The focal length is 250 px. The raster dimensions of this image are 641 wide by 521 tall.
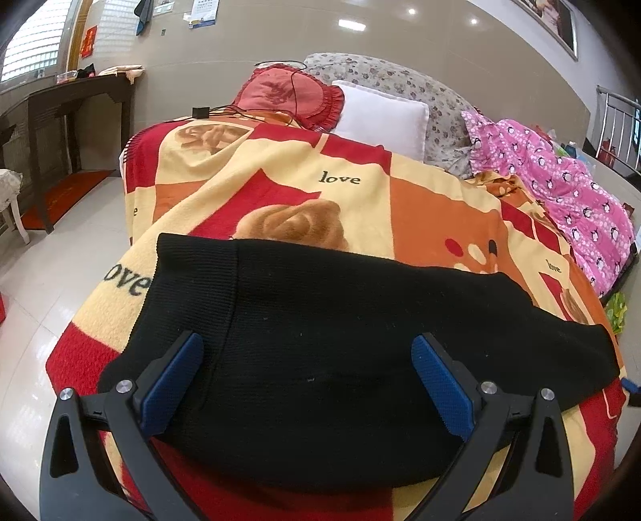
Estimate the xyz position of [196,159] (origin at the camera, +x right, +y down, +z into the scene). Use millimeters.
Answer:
(-223, -207, 430)

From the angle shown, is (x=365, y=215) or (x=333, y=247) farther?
(x=365, y=215)

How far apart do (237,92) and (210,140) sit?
103.7cm

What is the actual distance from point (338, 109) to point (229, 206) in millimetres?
782

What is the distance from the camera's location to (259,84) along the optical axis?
0.782 meters

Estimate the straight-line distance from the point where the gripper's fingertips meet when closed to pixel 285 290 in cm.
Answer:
2.3

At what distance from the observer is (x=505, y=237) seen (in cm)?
31.7

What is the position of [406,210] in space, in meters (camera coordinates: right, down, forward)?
(0.130, -0.068, 0.302)

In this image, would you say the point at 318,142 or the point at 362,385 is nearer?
the point at 362,385

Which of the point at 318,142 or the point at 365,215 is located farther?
the point at 318,142

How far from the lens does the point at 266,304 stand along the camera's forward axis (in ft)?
0.415

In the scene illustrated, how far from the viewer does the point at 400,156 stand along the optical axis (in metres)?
0.380

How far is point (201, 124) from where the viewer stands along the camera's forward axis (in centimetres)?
52.0

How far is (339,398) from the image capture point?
103 mm

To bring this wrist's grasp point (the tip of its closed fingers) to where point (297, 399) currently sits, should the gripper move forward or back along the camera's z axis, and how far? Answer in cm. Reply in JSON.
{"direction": "back", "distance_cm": 3.1}

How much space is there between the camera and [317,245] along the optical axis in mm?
213

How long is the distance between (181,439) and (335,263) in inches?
4.92

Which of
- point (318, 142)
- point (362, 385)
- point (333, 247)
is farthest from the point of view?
point (318, 142)

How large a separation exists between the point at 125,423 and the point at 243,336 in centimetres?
7.6

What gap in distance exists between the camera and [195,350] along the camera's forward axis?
0.099 metres

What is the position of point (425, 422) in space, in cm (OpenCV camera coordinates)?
(5.8, 7.9, 9.4)

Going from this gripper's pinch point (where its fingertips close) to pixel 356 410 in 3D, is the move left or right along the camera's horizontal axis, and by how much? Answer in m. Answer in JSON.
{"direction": "right", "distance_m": 0.023}

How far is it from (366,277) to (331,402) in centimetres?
7.7

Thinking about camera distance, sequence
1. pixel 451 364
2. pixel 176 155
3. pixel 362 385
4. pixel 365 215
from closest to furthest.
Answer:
pixel 451 364
pixel 362 385
pixel 365 215
pixel 176 155

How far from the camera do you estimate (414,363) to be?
106 millimetres

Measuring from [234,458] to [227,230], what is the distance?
0.173 metres

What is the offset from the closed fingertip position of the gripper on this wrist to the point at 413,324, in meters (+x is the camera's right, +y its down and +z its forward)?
(0.065, 0.003, 0.007)
